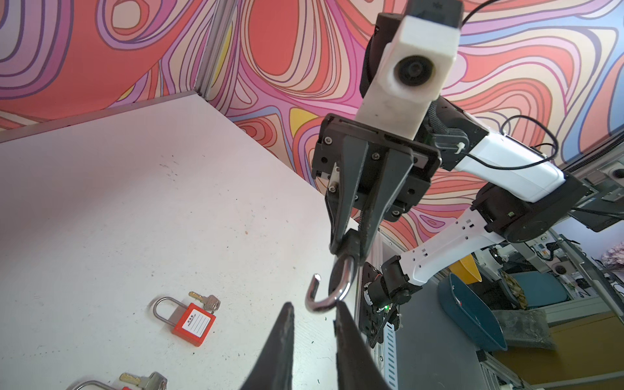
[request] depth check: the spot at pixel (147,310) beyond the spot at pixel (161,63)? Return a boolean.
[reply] False
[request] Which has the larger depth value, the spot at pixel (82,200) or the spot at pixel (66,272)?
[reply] The spot at pixel (82,200).
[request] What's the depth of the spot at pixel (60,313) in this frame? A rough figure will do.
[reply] ~0.27 metres.
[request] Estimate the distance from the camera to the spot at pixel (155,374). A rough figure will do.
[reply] ~0.29 metres.
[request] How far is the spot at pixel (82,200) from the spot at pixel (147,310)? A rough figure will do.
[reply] ~0.21 metres.
